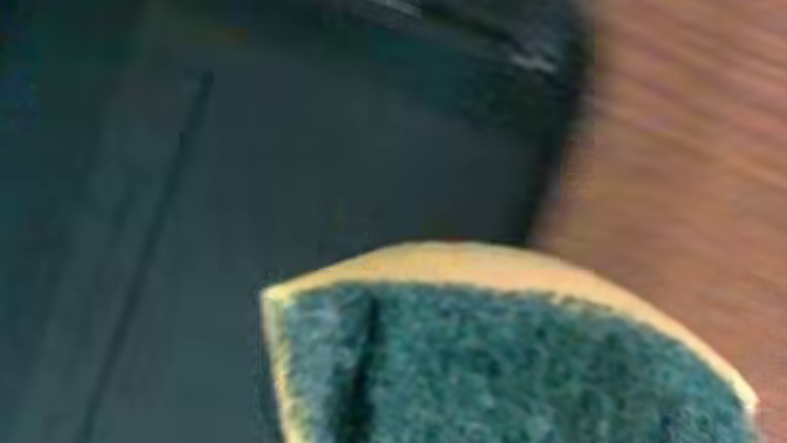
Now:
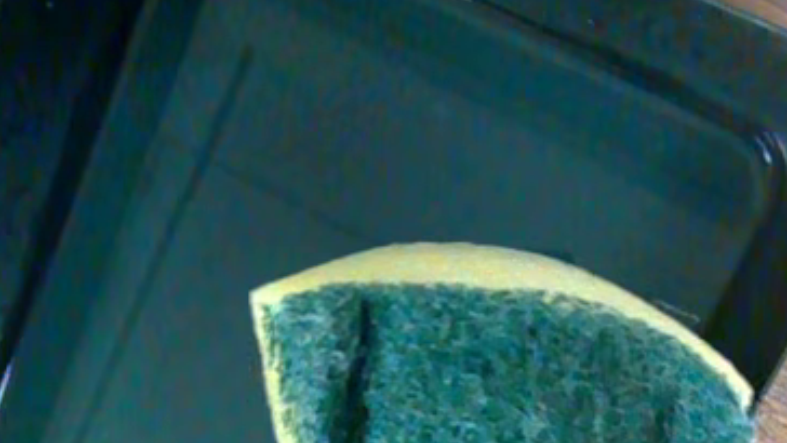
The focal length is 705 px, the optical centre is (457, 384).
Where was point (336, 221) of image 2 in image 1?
[147, 182]
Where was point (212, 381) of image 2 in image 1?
[46, 351]
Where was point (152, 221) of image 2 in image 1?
out of view
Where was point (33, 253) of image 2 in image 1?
out of view
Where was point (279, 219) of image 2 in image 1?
[93, 185]
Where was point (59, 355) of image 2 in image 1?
out of view
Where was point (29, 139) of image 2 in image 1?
out of view
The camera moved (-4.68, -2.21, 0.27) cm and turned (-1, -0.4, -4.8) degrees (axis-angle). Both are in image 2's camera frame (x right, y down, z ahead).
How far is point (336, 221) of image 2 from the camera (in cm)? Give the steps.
In image 1: (147, 182)
Lens distortion: small
Corrected for the turn = (147, 182) rotated by (1, 0.4, 4.8) degrees = (170, 144)
Parallax in x = 170 - 336 = -166 px
Pixels from centre = 170 - 457 = -287 px
Depth = (focal length × move right - pixels from centre × move ahead) / parallax = (705 × (-4.68) - (-287) × 0.27) / (-166) = (-3299.4 - (-77.49)) / (-166) = -3221.91 / (-166) = 19.4 cm
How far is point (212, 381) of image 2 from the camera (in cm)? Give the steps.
In image 1: (46, 351)
Lens distortion: small
Corrected for the turn = (46, 351) rotated by (1, 0.4, 4.8) degrees = (57, 305)
Parallax in x = 57 - 212 = -155 px
Pixels from centre = 57 - 457 = -400 px
Depth = (focal length × move right - pixels from centre × move ahead) / parallax = (705 × (-4.68) - (-400) × 0.27) / (-155) = (-3299.4 - (-108)) / (-155) = -3191.4 / (-155) = 20.6 cm
